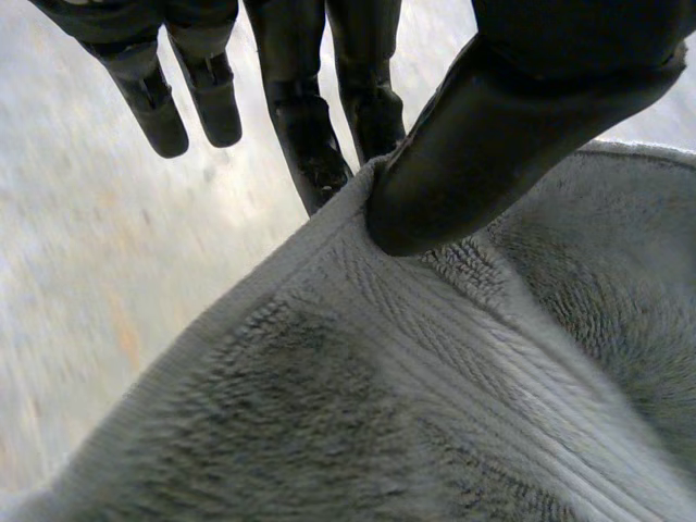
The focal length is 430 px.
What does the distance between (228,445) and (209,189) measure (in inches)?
21.23

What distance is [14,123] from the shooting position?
567mm

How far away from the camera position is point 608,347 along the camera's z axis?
147 mm

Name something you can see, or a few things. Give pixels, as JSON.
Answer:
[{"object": "towel", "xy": [435, 393]}]

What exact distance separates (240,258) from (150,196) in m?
0.148

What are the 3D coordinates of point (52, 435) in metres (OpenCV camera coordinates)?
(-0.318, 0.184, 0.454)

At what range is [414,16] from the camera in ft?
2.699

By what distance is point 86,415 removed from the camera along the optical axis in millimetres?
466

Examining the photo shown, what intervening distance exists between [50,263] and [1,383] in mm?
143

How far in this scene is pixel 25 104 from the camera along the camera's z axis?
578 millimetres

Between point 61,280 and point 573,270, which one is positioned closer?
point 573,270

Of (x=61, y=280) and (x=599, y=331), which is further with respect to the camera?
(x=61, y=280)

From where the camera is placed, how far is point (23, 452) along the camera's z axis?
17.52 inches

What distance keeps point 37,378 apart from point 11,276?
5.10 inches

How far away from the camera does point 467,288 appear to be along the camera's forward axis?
0.133 m

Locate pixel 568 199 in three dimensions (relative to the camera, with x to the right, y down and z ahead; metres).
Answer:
(0.077, -0.023, 0.150)

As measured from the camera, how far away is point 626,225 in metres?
0.149

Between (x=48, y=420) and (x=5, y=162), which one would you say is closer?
(x=48, y=420)
